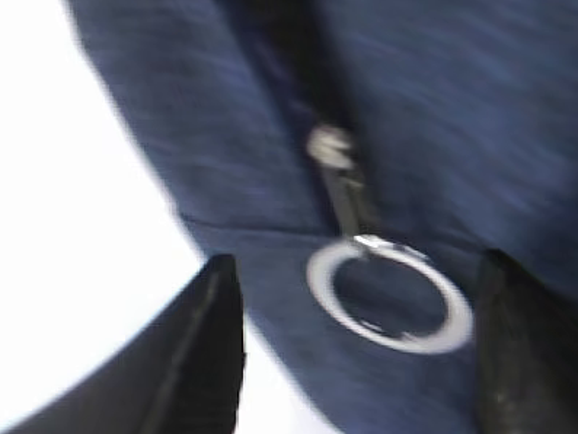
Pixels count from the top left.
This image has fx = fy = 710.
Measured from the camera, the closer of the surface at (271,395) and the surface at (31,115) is the surface at (271,395).
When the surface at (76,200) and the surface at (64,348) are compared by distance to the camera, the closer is the surface at (64,348).
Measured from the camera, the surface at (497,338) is 0.10 m away.
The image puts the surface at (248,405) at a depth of 0.23 m.
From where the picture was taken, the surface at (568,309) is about 0.10 m away.
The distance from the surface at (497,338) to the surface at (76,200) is 0.28 m.
